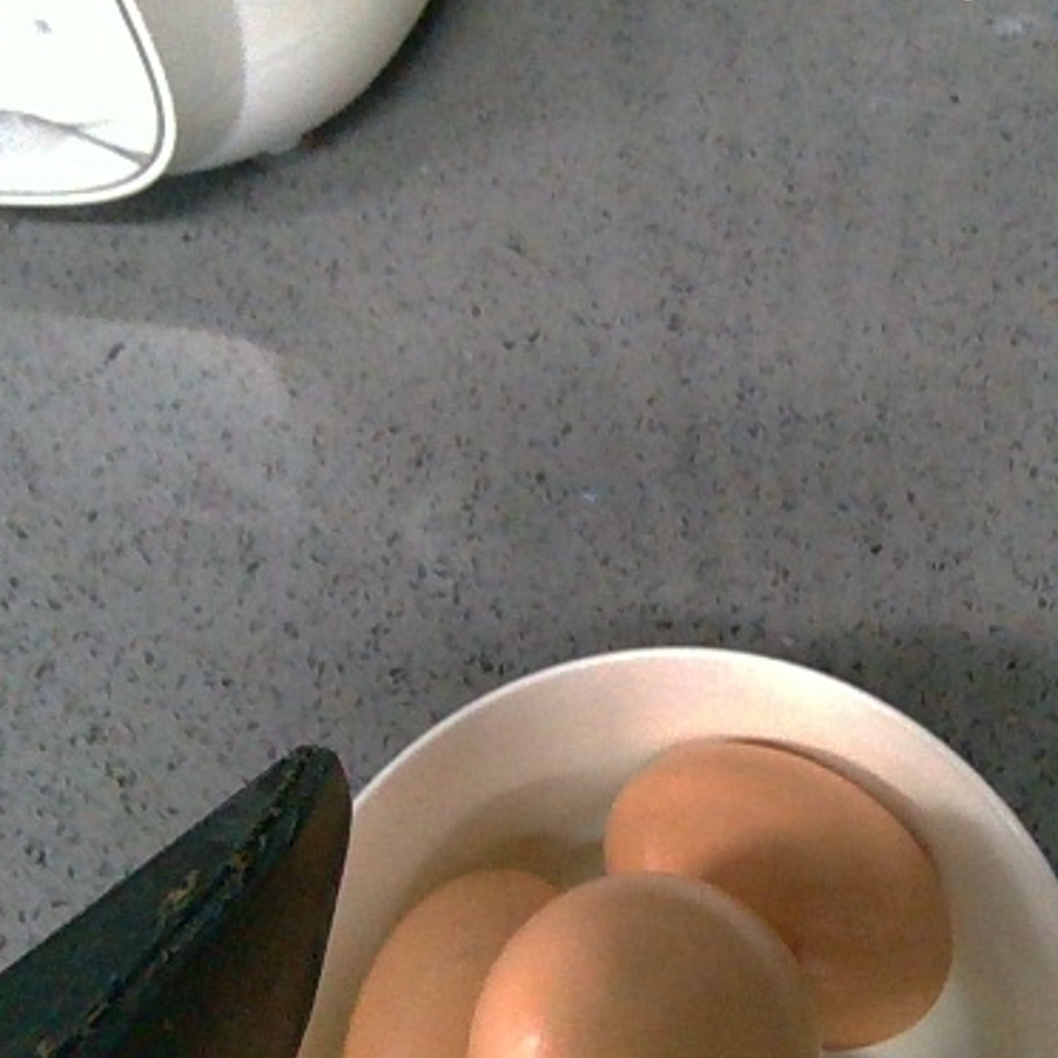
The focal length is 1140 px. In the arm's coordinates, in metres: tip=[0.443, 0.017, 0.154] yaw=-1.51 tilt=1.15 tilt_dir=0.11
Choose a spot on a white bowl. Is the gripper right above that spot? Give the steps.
White bowl: pixel (1030, 911)
Where the gripper would land: (793, 924)
Gap right in the picture ≈ 0.033 m
Gap up in the picture ≈ 0.008 m
Picture right, in the arm's axes = (cos(yaw), sin(yaw)) = (cos(-1.51), sin(-1.51)) = (0.061, -0.998)
Picture up, in the arm's axes = (-sin(yaw), cos(yaw)) = (0.998, 0.061)
Move = gap right · picture right + gap up · picture up = 0.033 · (0.061, -0.998) + 0.008 · (0.998, 0.061) = (0.010, -0.032) m
Target = tip + move = (0.443, 0.017) + (0.010, -0.032) = (0.453, -0.015) m
Distance to move = √(0.010² + (-0.032)²) = 0.034 m
Lined up (within 0.02 m)? 0.034 ≥ 0.02, so no
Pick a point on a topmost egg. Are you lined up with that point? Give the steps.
Topmost egg: pixel (638, 1039)
Where the gripper would land: (793, 924)
Gap right in the picture ≈ -0.017 m
Gap up in the picture ≈ -0.015 m
Picture right, in the arm's axes = (cos(yaw), sin(yaw)) = (cos(-1.51), sin(-1.51)) = (0.061, -0.998)
Picture up, in the arm's axes = (-sin(yaw), cos(yaw)) = (0.998, 0.061)
Move = gap right · picture right + gap up · picture up = -0.017 · (0.061, -0.998) + (-0.015) · (0.998, 0.061) = (-0.016, 0.016) m
Target = tip + move = (0.443, 0.017) + (-0.016, 0.016) = (0.427, 0.033) m
Distance to move = √((-0.016)² + 0.016²) = 0.023 m
Lined up (within 0.02 m)? 0.023 ≥ 0.02, so no
